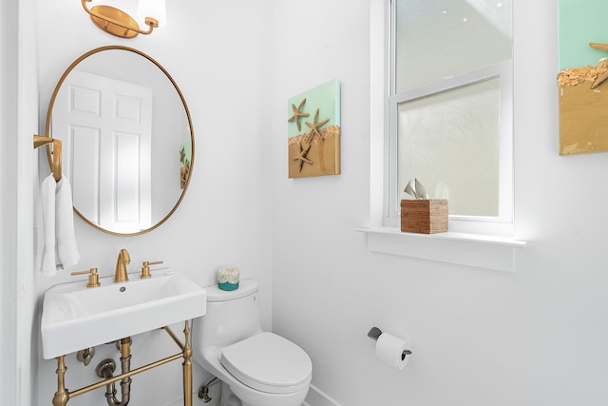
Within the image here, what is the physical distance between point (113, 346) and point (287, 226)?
108 centimetres

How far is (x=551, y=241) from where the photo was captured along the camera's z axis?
945mm

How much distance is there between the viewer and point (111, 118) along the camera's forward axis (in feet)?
4.73

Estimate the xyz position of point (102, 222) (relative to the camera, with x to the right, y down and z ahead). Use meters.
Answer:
(-0.93, 0.09, 1.41)

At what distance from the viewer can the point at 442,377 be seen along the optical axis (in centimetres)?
121

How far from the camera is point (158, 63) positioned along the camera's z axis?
156 cm

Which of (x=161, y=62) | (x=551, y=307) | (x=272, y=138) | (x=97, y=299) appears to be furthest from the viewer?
(x=272, y=138)

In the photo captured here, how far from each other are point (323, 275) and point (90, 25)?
1659mm

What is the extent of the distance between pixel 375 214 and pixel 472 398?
2.65 ft

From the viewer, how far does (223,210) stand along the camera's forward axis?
183cm

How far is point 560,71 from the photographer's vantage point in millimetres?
903

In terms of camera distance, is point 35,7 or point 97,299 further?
point 97,299

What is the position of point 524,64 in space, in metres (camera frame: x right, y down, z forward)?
(0.73, -0.46, 1.00)

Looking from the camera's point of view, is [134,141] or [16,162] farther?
[134,141]

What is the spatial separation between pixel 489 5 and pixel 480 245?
952 millimetres

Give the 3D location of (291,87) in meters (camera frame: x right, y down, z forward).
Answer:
(-0.08, -0.72, 1.89)

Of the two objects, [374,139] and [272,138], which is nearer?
[374,139]

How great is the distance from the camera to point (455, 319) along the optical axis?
3.84ft

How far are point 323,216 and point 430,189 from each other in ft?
1.91

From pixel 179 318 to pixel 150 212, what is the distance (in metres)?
0.59

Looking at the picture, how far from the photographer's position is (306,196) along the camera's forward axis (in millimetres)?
1794

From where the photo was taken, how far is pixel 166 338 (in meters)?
1.62

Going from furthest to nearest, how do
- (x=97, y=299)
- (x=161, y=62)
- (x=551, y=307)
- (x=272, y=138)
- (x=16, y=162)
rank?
(x=272, y=138), (x=161, y=62), (x=97, y=299), (x=551, y=307), (x=16, y=162)
